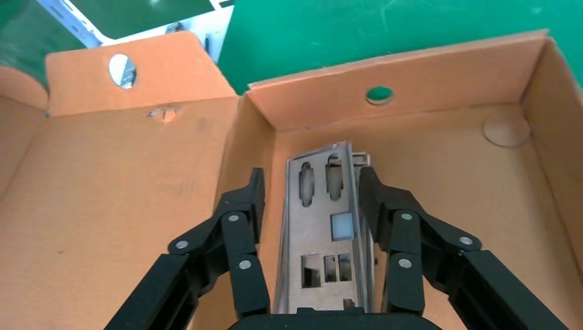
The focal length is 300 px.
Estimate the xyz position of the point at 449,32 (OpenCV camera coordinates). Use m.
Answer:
(0.129, -0.112, 0.244)

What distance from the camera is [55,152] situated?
0.23 metres

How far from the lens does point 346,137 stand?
218mm

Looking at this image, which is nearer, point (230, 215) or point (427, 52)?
point (230, 215)

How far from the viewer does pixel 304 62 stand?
0.974 feet

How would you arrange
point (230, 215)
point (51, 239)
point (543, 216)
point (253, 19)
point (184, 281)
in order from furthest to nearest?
point (253, 19)
point (51, 239)
point (543, 216)
point (230, 215)
point (184, 281)

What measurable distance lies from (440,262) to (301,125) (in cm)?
15.0

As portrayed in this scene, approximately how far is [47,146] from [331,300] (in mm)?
245

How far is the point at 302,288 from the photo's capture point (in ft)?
0.52

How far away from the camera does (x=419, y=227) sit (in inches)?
4.29

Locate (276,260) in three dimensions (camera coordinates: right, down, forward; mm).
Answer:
(-10, 60, 195)

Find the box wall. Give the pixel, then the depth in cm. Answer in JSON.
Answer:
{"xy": [426, 76], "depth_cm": 18.1}

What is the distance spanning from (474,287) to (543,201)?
0.362ft

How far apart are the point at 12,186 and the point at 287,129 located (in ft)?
0.70

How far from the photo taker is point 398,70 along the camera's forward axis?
0.590 ft

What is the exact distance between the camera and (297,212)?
18.3 cm

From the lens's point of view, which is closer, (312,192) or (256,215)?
(256,215)

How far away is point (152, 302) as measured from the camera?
79 mm

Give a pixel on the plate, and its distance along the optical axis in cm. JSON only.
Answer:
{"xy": [323, 227], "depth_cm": 17.2}
